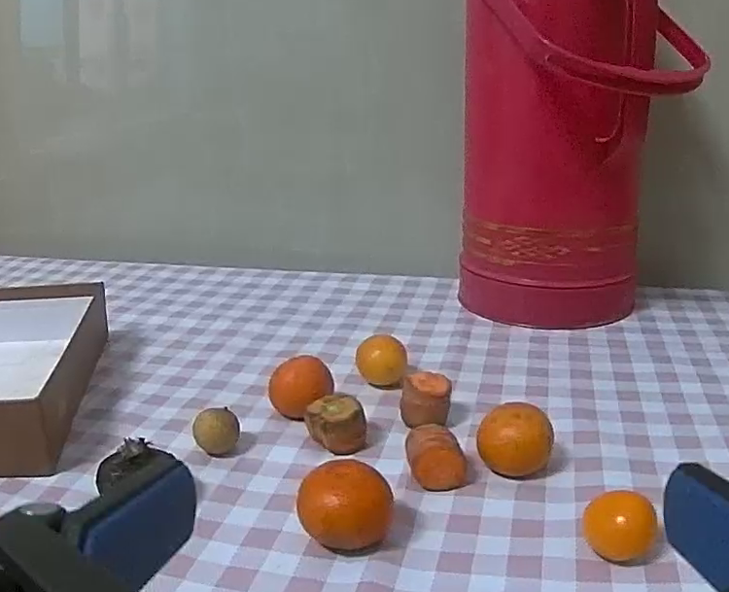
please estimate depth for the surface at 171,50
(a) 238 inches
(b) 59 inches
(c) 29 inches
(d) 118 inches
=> c
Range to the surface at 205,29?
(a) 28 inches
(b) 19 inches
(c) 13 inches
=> a
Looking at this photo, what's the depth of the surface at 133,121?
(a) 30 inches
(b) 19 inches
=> a
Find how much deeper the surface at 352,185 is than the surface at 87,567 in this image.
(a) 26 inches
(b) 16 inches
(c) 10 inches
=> a
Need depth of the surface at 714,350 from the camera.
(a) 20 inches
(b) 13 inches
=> a
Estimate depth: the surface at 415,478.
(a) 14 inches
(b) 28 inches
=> a
